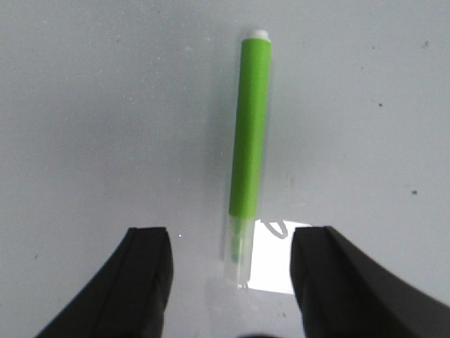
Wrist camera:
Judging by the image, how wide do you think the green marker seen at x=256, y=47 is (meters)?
Approx. 0.016 meters
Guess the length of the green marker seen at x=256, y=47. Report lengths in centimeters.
Approx. 14.7 centimeters
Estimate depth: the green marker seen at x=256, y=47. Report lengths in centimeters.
Approx. 18.6 centimeters
